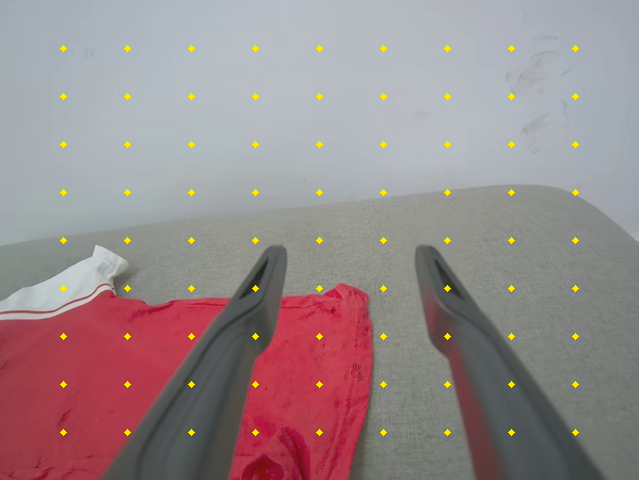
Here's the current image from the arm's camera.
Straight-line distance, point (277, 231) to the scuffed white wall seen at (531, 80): 19.8 inches.
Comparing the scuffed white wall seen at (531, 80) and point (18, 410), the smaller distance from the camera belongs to point (18, 410).
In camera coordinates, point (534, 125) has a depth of 22.1 inches.
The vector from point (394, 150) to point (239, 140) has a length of 11.6 inches.
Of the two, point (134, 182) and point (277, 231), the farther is point (134, 182).
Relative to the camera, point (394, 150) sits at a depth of 24.1 inches.
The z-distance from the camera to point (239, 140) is 24.6 inches.
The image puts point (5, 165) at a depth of 27.5 inches.
